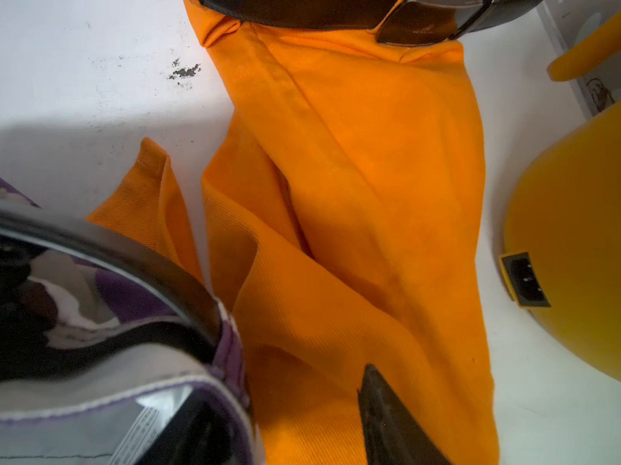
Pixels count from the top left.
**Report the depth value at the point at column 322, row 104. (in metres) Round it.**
0.18

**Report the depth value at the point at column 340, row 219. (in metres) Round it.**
0.15

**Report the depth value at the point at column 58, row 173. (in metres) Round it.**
0.20

